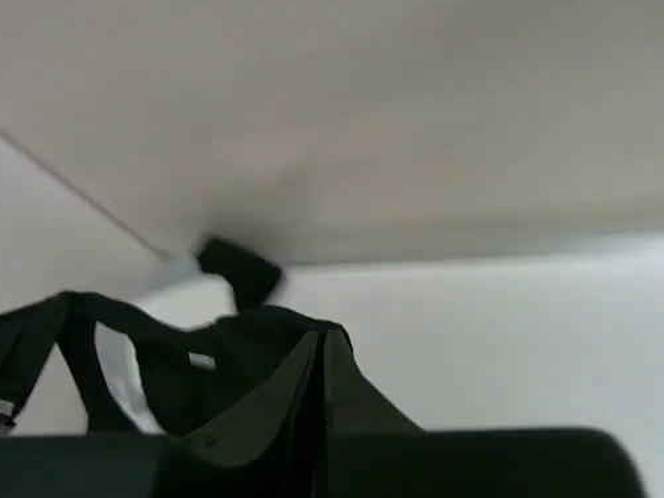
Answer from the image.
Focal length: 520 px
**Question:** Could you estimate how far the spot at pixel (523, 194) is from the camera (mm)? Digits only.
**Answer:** 519

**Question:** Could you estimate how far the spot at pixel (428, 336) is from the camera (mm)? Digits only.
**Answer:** 590

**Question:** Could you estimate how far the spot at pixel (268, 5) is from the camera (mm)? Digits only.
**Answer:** 416

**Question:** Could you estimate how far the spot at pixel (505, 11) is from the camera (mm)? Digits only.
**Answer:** 365

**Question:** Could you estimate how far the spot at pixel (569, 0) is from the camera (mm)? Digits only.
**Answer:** 346

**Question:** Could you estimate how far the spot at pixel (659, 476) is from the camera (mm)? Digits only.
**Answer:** 408

